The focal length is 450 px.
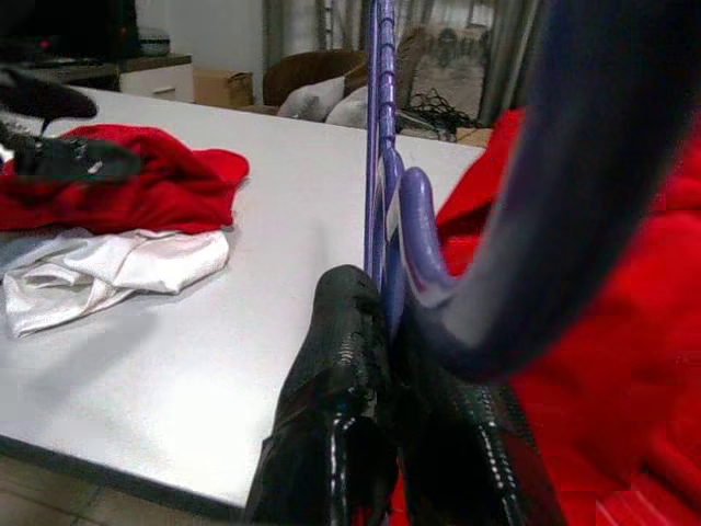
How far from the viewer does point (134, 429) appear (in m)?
0.207

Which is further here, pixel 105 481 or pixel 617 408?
pixel 105 481

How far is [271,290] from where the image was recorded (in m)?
0.305

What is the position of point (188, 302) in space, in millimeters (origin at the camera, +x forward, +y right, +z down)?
(286, -105, 28)

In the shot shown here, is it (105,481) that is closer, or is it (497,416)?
(497,416)

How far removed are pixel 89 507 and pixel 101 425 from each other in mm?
847

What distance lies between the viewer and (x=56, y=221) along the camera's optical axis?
0.312m

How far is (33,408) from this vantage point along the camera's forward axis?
0.213 m

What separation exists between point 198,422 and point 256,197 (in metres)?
0.263

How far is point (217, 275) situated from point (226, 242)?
0.100 ft

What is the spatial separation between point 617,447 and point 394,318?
13.4 centimetres

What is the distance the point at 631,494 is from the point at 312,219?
0.978 feet

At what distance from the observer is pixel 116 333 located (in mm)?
259

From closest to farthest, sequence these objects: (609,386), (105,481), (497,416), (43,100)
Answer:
1. (497,416)
2. (609,386)
3. (105,481)
4. (43,100)

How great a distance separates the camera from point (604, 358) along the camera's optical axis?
15.2 centimetres

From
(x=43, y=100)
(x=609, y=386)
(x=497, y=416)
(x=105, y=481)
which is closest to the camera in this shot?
(x=497, y=416)

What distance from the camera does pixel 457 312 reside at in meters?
0.059

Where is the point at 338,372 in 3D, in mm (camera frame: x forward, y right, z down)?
(60, -2, 15)

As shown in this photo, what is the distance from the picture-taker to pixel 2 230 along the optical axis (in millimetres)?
313

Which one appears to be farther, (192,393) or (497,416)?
(192,393)

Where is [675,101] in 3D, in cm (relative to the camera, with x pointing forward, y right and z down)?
(3.5, 2.6, -1.3)

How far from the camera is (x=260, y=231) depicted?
0.373 m

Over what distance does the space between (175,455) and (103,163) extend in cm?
19.1
